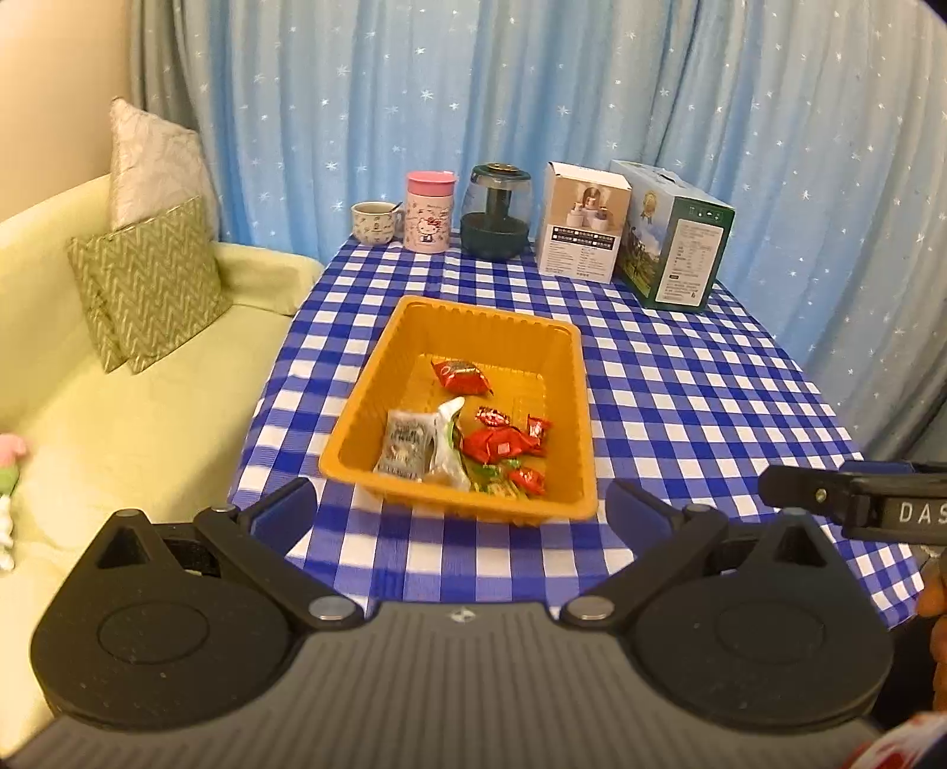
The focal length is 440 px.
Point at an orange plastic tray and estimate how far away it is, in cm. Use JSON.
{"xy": [415, 332], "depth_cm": 52.1}
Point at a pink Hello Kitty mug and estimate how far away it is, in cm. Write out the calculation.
Location: (428, 212)
Opposite edges: (405, 211), (451, 214)
Span in pixels = sqrt((451 - 405)^2 + (214 - 211)^2) = 46 px
Actual span: about 8.2 cm
Distance from the camera = focal length * actual span / span in pixels = 440 * 8.2 / 46 = 78.4 cm
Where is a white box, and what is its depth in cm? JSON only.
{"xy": [583, 220], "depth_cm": 69.3}
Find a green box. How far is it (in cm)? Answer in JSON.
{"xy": [675, 237], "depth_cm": 61.6}
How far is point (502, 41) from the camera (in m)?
0.755
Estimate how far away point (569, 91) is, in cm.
83.9
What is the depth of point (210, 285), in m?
1.091
